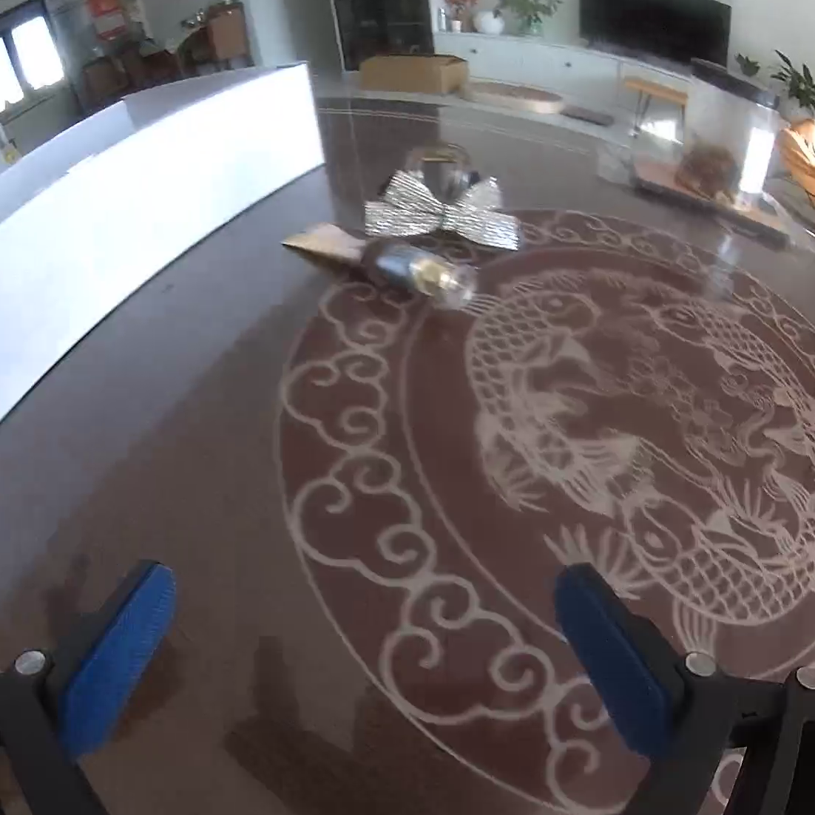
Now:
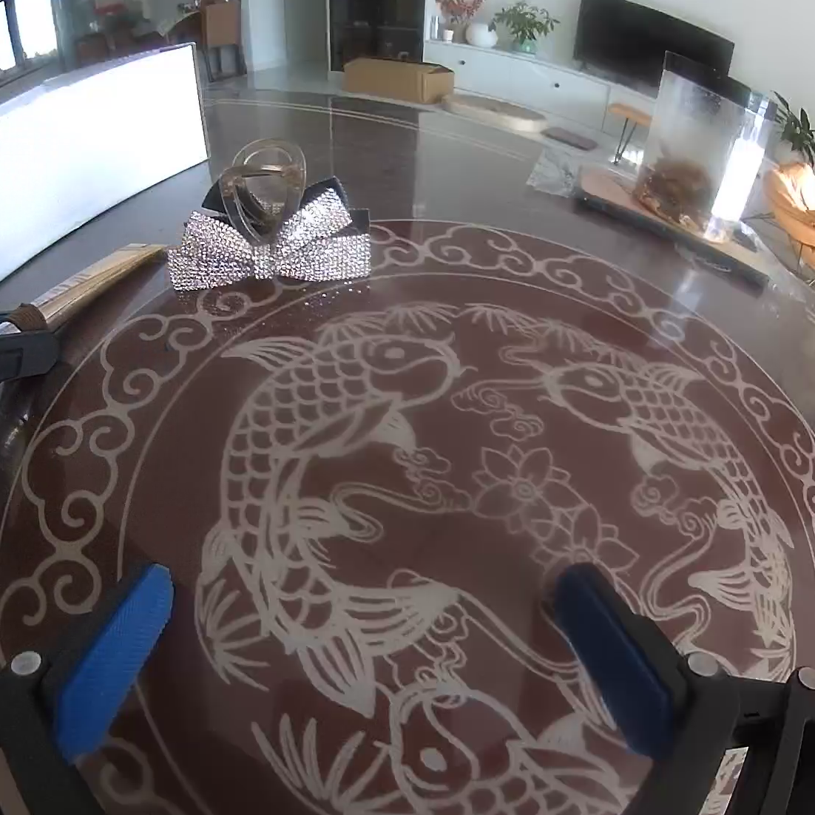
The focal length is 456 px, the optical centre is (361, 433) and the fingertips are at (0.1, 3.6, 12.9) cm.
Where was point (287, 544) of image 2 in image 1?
[533, 421]
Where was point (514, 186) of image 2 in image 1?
[587, 178]
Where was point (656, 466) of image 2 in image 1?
[731, 367]
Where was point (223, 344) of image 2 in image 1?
[432, 300]
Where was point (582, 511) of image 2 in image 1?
[694, 392]
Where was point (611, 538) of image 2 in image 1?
[715, 407]
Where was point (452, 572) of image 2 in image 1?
[632, 426]
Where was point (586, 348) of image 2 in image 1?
[671, 295]
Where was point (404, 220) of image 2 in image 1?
[519, 209]
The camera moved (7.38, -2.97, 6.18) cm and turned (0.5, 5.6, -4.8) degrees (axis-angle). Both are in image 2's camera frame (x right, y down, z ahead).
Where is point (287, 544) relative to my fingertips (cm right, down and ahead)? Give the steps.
Match in image 1: (533, 421)
Lens distortion: too large to triangulate
Depth by eye ~ 12.4 cm
Right of the camera = (x - centre x) * depth / focal length = (287 - 361) * 12.4 / 456 = -2.0 cm
Down from the camera = (y - centre y) * depth / focal length = (544 - 433) * 12.4 / 456 = 3.0 cm
Offset = (right, down, depth) - fingertips = (-2.0, 3.0, 12.4) - (0.1, 3.6, 12.9) = (-2.1, -0.6, -0.5) cm
Between the fingers? maybe
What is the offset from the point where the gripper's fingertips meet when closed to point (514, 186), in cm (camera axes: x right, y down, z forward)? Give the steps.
Match in image 1: (587, 178)
Lens distortion: too large to triangulate
Depth by eye ~ 26.7 cm
Right of the camera ~ 10.5 cm
Down from the camera ~ -17.0 cm
Offset = (right, down, depth) - fingertips = (10.5, -17.0, 26.7) - (0.1, 3.6, 12.9) = (10.4, -20.6, 13.8) cm
Between the fingers? no
